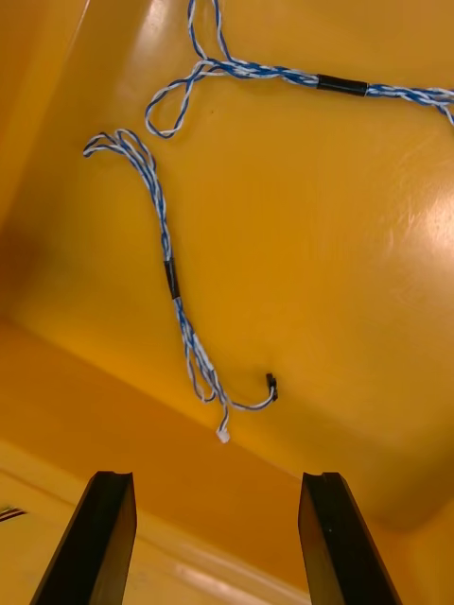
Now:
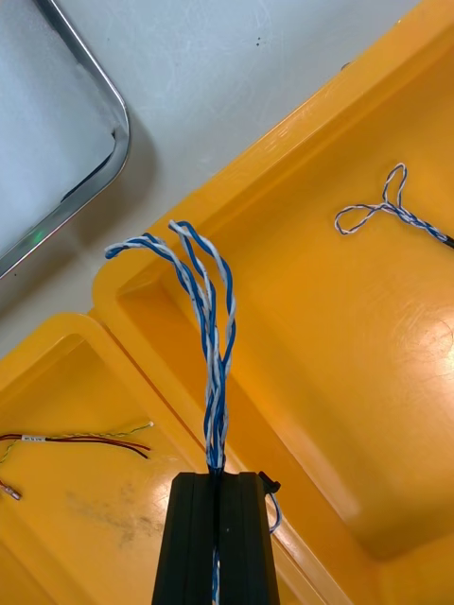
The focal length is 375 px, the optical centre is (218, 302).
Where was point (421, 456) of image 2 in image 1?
[408, 394]
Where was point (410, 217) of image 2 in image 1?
[249, 68]
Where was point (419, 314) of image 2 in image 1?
[327, 209]
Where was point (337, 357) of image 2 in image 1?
[244, 311]
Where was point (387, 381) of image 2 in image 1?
[323, 317]
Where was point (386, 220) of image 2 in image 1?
[222, 88]
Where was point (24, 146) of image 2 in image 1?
out of view
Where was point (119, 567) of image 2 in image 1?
out of view
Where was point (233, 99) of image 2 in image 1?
out of view
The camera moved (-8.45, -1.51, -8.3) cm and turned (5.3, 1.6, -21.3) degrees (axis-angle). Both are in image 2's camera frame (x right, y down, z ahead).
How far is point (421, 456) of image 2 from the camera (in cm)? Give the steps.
Same point in image 1: (408, 394)
Lens distortion: small
Without the rotation = (408, 394) rotated by (-5.3, -1.6, 21.3) degrees = (348, 493)
Parallax in x = 348 − 421 = -73 px
Pixels from centre = 348 − 218 = 130 px
Depth = (focal length × move right − pixels from centre × move ahead) / parallax = (375 × (-8.45) − 130 × (-8.3)) / (-73) = (-3168.75 − (-1079)) / (-73) = -2089.75 / (-73) = 28.6 cm
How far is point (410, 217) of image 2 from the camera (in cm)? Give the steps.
Same point in image 1: (249, 68)
Lens distortion: small
Without the rotation = (249, 68) rotated by (-5.3, -1.6, 21.3) degrees = (310, 137)
Parallax in x = 310 − 410 = -100 px
Pixels from centre = 310 − 218 = 92 px
Depth = (focal length × move right − pixels from centre × move ahead) / parallax = (375 × (-8.45) − 92 × (-8.3)) / (-100) = (-3168.75 − (-763.6)) / (-100) = -2405.15 / (-100) = 24.1 cm
